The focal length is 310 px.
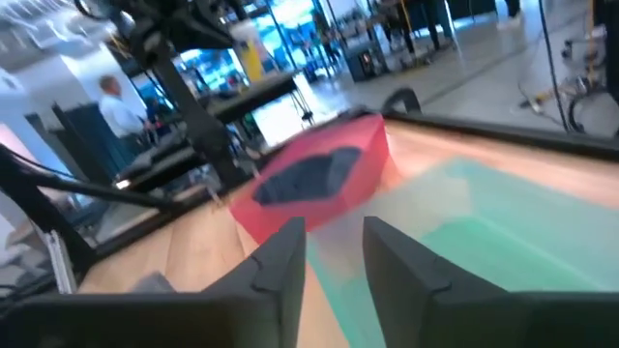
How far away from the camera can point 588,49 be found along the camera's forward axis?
2437 mm

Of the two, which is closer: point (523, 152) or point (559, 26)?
point (523, 152)

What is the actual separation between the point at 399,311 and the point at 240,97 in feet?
3.27

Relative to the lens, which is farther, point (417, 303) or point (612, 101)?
point (612, 101)

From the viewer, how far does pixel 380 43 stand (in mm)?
4425

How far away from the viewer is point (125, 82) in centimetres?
383.2

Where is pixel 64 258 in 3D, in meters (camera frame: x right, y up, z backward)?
(-0.485, -0.166, -0.617)

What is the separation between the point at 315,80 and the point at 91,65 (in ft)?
10.22

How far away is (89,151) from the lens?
3.70 meters

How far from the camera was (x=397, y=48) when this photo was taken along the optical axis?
4.47m

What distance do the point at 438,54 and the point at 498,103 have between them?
2.32 m

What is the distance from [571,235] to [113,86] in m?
4.51

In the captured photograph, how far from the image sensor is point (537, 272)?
0.827 feet

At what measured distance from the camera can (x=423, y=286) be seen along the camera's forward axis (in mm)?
64

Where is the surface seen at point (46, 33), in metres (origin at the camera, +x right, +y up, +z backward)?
(-3.270, 1.775, -3.884)

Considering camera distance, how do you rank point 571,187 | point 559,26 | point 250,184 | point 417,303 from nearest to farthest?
1. point 417,303
2. point 571,187
3. point 250,184
4. point 559,26

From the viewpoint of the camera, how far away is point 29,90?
3.98 m

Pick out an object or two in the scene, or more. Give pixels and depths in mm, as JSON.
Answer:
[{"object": "red bin", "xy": [319, 174], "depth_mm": 436}, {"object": "green bin", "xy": [465, 231], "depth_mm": 323}]
